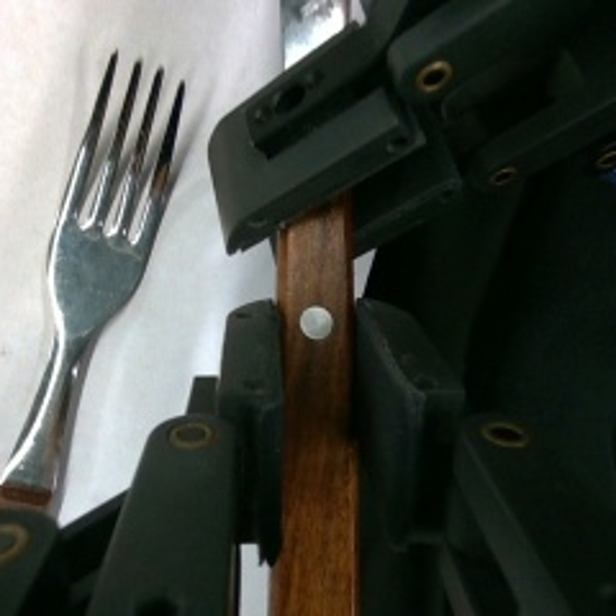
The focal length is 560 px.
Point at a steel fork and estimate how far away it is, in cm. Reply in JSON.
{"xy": [103, 237], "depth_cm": 14.3}
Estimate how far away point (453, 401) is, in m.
0.066
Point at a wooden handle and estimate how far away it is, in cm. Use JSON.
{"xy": [311, 589], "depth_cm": 8.5}
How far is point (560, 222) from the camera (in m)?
0.205
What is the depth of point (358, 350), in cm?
8.7
